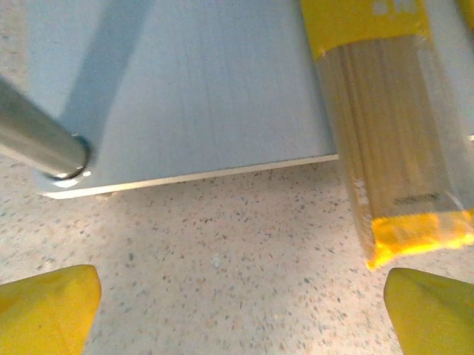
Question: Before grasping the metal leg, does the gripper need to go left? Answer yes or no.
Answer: Yes

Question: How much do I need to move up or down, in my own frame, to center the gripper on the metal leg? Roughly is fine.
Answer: 3 centimeters up

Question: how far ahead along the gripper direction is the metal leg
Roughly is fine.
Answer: 5 centimeters

